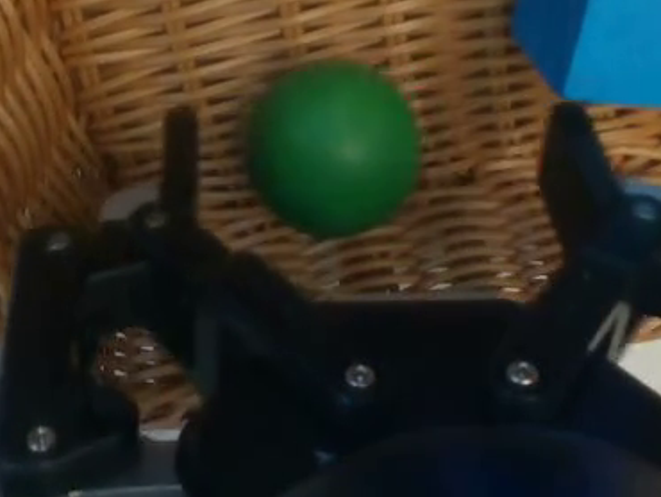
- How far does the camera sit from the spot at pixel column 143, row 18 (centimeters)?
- Approximately 27.3 cm
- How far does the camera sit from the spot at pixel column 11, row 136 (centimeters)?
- Approximately 25.9 cm
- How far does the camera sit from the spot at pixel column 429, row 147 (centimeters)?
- Approximately 30.0 cm
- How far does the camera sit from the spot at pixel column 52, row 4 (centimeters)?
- Approximately 26.9 cm
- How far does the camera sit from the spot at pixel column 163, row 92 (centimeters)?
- Approximately 28.3 cm
